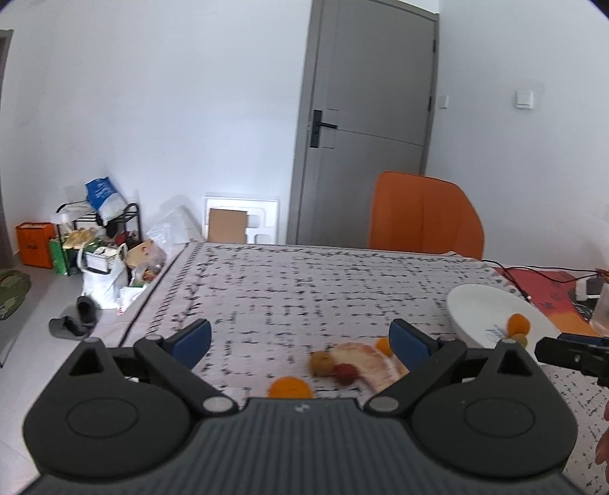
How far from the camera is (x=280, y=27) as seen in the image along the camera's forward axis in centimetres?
132.3

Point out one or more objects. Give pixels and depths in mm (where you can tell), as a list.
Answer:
- orange chair (422, 217): 890 mm
- brown fruit (321, 363): 269 mm
- glass (601, 308)
- red fruit (345, 373): 259 mm

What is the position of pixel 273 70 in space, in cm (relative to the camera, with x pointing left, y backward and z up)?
(17.3, -144.0, 110.5)

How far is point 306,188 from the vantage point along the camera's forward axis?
174.8cm

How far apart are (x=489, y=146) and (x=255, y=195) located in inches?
54.76

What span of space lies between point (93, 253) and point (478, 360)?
1779 millimetres

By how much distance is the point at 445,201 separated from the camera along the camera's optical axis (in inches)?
35.09

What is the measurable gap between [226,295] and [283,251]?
7.47 inches

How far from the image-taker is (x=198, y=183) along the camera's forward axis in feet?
5.503

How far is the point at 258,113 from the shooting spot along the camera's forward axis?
60.84 inches

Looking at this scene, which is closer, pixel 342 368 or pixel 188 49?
pixel 342 368

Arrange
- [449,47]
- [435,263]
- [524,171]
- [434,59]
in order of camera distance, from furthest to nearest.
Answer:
[434,59]
[449,47]
[524,171]
[435,263]

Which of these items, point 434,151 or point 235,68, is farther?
point 434,151

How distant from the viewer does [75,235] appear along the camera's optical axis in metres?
1.502

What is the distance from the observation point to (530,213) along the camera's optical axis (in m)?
0.885

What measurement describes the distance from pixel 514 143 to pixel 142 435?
144.1 cm

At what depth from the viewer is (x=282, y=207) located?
5.877 ft

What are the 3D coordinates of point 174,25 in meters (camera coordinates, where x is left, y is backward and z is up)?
(0.809, -1.220, 1.451)
